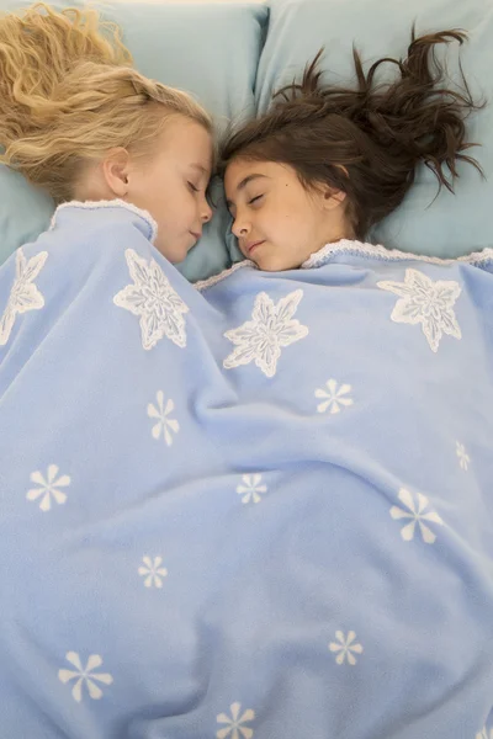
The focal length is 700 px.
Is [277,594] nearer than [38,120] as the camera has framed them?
Yes

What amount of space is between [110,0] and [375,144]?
68 centimetres

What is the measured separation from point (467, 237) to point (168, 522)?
79 cm

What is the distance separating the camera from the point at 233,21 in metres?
1.51

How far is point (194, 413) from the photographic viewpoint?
104 cm

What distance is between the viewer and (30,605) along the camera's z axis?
2.72 ft

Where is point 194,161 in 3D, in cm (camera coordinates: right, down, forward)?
(-10, -39, 133)

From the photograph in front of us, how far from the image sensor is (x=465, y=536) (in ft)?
3.12

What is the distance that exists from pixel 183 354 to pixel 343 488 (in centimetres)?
32

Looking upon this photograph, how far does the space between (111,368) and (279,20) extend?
950 millimetres

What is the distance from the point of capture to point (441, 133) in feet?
4.31

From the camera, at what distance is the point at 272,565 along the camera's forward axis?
3.01 feet

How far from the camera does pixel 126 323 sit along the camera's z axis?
40.1 inches

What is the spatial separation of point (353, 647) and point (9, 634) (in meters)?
0.41

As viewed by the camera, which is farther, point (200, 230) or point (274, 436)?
point (200, 230)

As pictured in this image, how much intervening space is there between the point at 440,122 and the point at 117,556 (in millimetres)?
969

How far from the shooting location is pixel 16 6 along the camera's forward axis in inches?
55.9

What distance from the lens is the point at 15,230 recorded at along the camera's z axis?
1.27 meters

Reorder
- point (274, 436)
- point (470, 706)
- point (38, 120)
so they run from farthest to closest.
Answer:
point (38, 120), point (274, 436), point (470, 706)

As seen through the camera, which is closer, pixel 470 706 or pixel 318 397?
pixel 470 706

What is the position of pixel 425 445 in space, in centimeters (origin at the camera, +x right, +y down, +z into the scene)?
(26, 11, 100)

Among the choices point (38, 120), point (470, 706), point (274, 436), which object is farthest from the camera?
point (38, 120)

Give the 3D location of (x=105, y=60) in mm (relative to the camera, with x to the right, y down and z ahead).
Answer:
(-273, -597, 1352)
